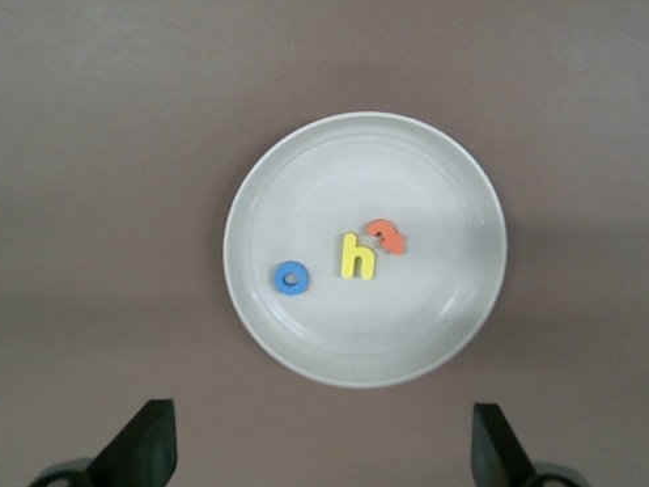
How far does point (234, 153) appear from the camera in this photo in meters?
0.363

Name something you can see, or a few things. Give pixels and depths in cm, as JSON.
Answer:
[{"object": "beige plate", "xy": [463, 320], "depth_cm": 37.3}]

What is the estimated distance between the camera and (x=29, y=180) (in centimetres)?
36.9

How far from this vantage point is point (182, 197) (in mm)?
371

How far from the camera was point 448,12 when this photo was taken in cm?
33.8

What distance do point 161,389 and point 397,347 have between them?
187 mm

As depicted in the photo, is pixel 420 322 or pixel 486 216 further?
pixel 420 322

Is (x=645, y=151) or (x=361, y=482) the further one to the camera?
(x=361, y=482)

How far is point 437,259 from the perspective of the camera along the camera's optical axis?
375 mm

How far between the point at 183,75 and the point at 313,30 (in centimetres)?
9.4

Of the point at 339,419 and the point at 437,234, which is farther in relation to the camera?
the point at 339,419

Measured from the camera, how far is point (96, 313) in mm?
392

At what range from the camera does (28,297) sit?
39.0 centimetres

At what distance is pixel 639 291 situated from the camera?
0.384 m

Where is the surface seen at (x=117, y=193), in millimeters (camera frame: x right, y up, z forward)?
(-147, 36, 371)

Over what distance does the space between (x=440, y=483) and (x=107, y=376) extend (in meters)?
0.284

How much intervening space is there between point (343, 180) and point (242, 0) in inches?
5.44

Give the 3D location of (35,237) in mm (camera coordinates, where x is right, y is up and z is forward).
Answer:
(-208, 5, 379)
